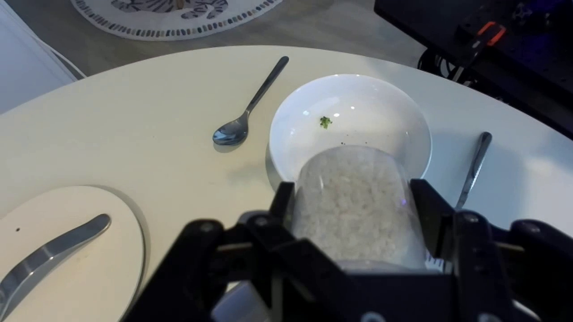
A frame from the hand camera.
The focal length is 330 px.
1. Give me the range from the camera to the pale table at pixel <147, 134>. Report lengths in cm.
That's 45 cm.
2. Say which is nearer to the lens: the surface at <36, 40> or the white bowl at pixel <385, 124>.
The white bowl at pixel <385, 124> is the nearer one.
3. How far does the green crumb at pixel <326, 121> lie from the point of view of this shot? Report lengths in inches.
It's roughly 17 in from the lens.
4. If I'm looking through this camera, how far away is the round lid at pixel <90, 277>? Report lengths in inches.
About 14 in.
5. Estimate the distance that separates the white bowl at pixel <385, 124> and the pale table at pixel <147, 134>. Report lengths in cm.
Estimated: 32 cm.
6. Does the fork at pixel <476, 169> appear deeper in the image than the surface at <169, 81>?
No.
